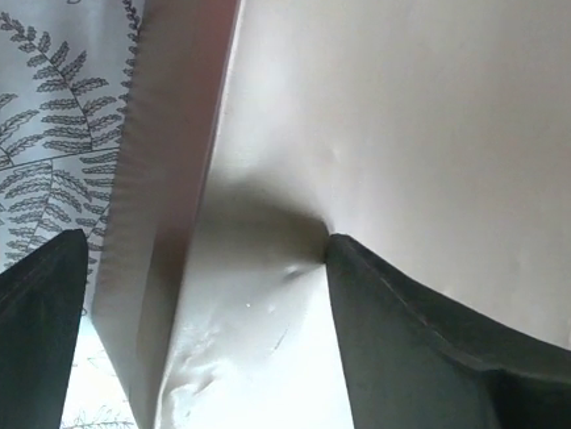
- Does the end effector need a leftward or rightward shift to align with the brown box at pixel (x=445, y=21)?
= right
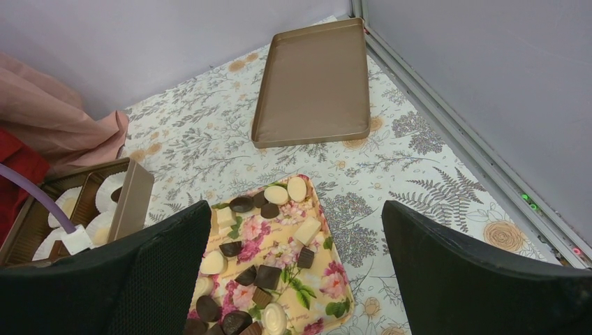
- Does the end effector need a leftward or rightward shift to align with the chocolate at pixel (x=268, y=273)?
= left
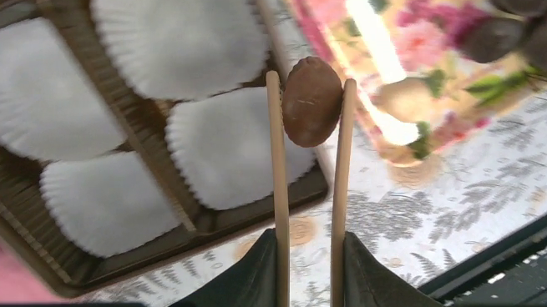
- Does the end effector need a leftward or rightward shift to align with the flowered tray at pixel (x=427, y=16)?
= right
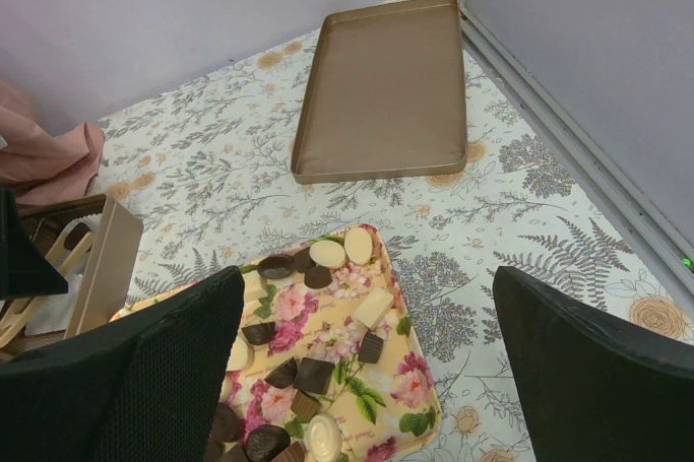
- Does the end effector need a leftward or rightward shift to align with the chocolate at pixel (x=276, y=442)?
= left
